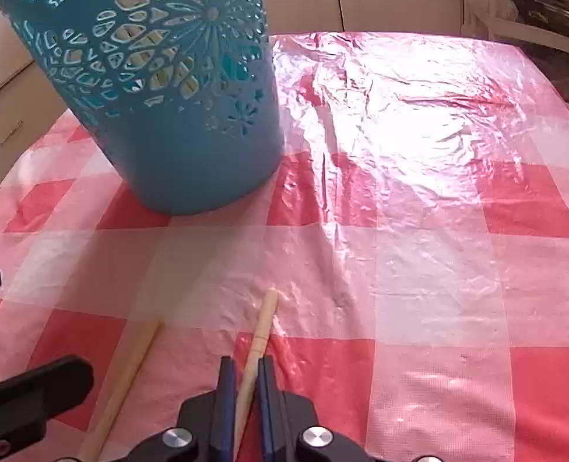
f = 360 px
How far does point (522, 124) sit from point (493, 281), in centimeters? 13.9 cm.
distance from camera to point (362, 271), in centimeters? 14.8 cm.
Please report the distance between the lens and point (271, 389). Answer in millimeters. 96 mm.
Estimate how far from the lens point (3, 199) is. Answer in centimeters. 25.6 cm.
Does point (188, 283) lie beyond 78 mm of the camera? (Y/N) Y.
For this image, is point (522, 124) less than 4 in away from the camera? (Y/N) N.
